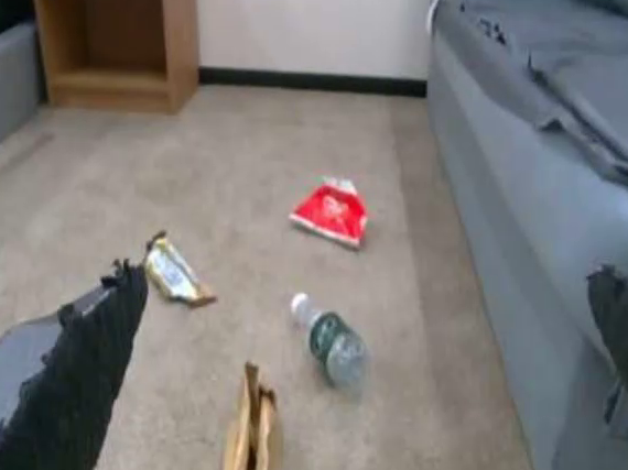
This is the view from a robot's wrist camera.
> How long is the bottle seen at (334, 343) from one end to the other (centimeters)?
15.2 cm.
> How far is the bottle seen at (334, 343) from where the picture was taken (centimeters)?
73.4 cm.
